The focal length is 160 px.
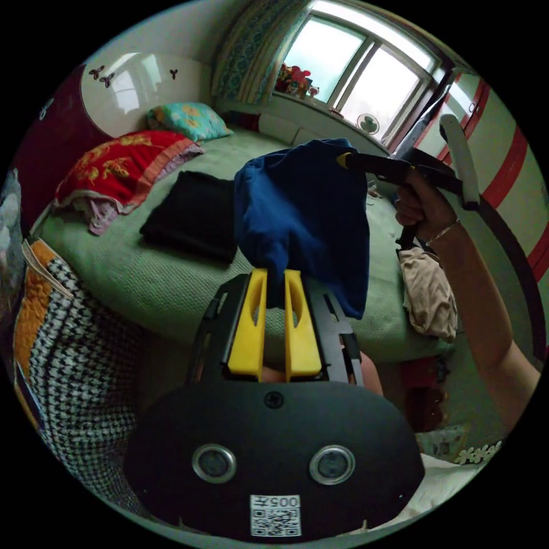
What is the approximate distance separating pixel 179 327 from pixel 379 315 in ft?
2.182

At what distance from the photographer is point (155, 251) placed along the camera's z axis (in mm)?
370

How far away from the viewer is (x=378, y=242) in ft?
2.687

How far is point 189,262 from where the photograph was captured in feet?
1.310

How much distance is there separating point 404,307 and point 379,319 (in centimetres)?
22.5

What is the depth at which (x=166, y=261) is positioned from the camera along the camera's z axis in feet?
1.230

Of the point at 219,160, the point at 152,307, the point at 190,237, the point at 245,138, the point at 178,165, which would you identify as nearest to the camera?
the point at 152,307

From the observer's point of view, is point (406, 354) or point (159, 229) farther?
point (406, 354)

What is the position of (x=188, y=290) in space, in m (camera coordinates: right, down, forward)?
(-0.225, 0.030, 0.367)

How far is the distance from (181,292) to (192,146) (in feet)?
2.894

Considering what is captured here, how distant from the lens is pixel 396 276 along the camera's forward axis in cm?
69.7

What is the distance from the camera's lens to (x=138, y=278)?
0.323 m

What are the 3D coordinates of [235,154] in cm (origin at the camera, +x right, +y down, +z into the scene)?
(-27.7, -82.7, 85.8)

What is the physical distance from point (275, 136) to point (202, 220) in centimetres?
182.3

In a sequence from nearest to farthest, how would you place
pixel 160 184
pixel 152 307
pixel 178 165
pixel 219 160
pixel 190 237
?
pixel 152 307 < pixel 190 237 < pixel 160 184 < pixel 178 165 < pixel 219 160

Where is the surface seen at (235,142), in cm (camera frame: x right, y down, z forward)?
(-34.1, -111.7, 100.6)

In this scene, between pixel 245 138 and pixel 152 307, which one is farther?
pixel 245 138

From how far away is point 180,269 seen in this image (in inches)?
15.01

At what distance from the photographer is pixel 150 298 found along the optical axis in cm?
32.7

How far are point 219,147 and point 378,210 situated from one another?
4.601 feet

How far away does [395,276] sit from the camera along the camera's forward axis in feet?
2.279

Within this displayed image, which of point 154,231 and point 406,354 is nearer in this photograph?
point 154,231

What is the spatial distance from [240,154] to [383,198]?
178.3cm
